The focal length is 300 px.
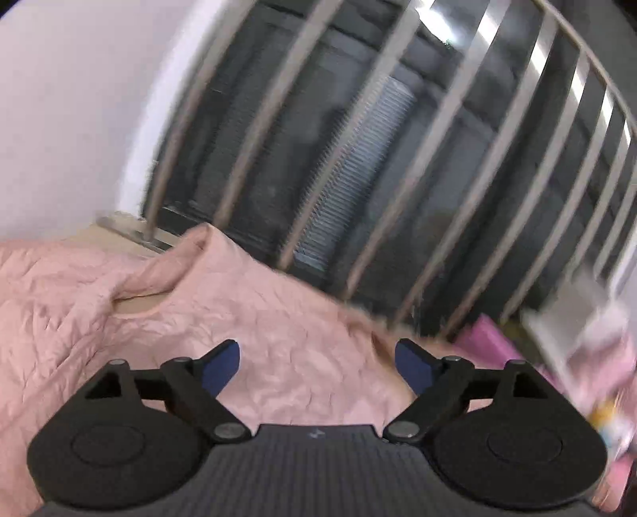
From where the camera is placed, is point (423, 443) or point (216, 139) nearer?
point (423, 443)

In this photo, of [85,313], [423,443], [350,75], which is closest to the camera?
[423,443]

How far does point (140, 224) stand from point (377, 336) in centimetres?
53.8

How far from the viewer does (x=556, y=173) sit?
0.557 meters

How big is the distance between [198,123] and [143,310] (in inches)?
14.94

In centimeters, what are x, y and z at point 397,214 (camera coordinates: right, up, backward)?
(14.0, 10.1, -50.9)

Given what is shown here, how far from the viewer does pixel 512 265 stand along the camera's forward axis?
59.8cm

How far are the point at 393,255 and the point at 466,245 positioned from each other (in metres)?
0.189

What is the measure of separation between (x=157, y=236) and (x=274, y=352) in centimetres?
34.8

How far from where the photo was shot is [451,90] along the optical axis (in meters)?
0.418

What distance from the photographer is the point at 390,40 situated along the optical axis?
384 millimetres

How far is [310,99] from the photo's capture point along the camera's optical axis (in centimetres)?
49.8

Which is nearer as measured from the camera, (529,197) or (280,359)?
(280,359)

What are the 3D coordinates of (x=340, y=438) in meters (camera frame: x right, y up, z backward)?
(0.005, -0.036, -0.057)

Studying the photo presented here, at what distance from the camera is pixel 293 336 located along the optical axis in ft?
1.492

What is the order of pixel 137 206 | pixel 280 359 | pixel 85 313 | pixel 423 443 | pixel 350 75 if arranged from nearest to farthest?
pixel 423 443 → pixel 85 313 → pixel 280 359 → pixel 350 75 → pixel 137 206

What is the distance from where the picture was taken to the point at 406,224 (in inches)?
23.82

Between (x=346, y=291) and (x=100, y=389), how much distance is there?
1.708 ft

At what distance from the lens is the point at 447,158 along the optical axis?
22.20 inches

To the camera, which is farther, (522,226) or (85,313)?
(522,226)

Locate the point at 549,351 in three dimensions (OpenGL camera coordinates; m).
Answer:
(0.498, -0.173, -0.479)

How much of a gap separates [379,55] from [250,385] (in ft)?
2.036

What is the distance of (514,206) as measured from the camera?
0.533m
